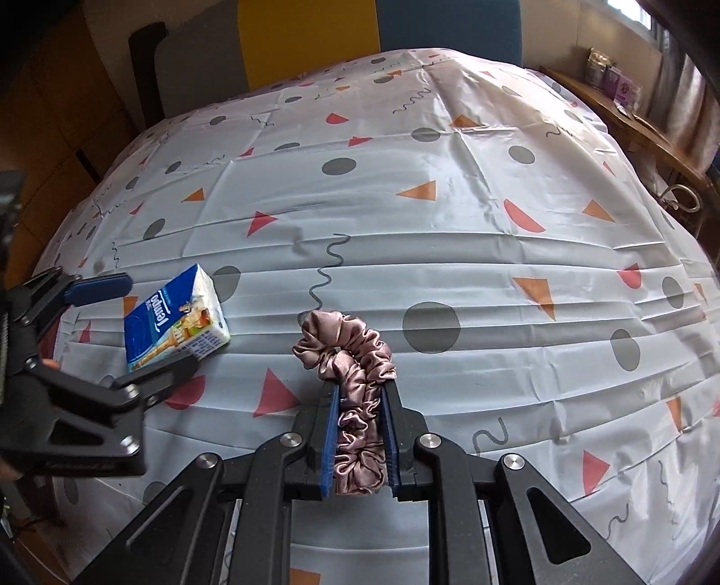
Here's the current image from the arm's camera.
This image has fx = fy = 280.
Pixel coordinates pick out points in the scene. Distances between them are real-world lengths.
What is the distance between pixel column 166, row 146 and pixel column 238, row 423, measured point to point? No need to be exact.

0.49 metres

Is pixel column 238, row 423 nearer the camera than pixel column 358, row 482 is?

nope

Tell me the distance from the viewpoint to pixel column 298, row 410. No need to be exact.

0.13 metres

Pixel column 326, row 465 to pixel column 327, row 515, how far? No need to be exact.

0.06 metres

